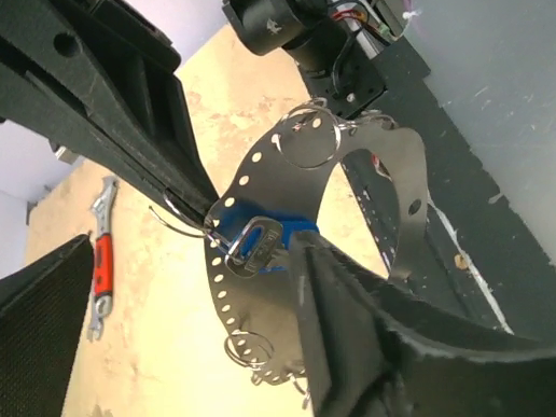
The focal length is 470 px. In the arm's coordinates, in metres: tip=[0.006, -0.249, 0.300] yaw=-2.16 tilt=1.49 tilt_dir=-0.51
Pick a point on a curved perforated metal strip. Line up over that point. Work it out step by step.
Curved perforated metal strip: pixel (290, 161)
Spot straight below the gripper: (503, 369)
Offset right in the picture ≈ 0.022 m, ignoring height (the point only appears left of the landing spot because of the viewpoint)
Offset up in the picture ≈ 0.032 m
Picture right, in the arm's axes = (cos(yaw), sin(yaw)) = (cos(-2.16), sin(-2.16)) = (-0.556, -0.831)
Picture up, in the arm's axes = (-sin(yaw), cos(yaw)) = (0.831, -0.556)
Move = offset right × picture right + offset up × picture up = 0.022 × (-0.556, -0.831) + 0.032 × (0.831, -0.556) = (0.014, -0.036) m
New position = tip + move = (0.006, -0.249) + (0.014, -0.036) = (0.020, -0.285) m
Length of the move = √(0.014² + (-0.036)²) = 0.039 m
Lined up to begin with (within 0.02 m)? 0.039 ≥ 0.02, so no
